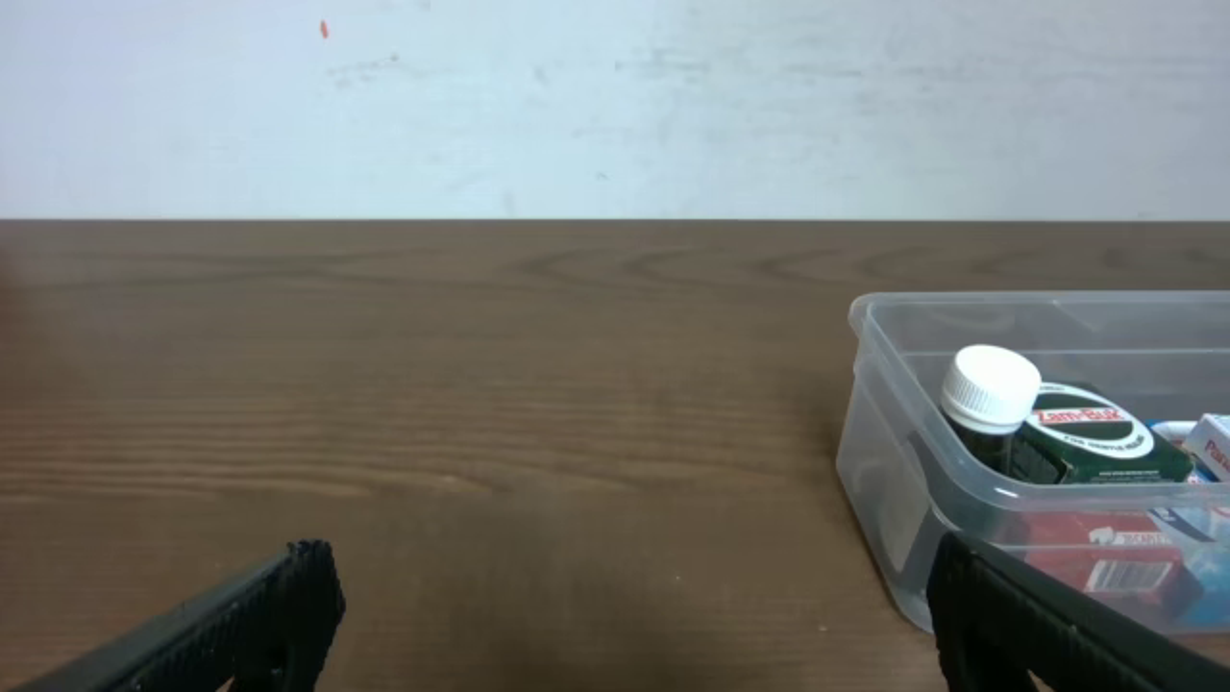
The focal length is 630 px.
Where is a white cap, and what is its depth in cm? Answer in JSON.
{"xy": [992, 381], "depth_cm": 22.4}
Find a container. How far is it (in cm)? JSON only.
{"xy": [1129, 541], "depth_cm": 22.2}
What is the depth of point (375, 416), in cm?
37.0
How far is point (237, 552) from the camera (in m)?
0.288
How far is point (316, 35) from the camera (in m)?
0.509
